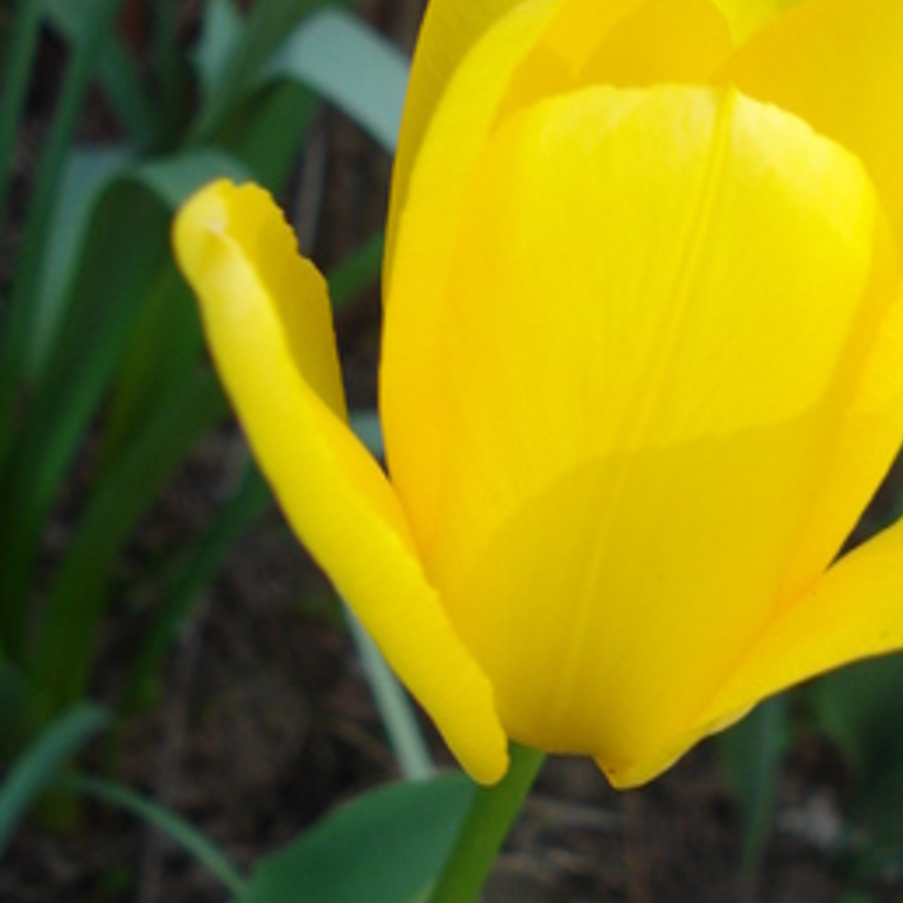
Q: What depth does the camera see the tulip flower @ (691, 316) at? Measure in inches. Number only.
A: 7.1
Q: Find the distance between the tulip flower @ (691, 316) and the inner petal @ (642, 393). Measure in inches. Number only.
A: 0.3
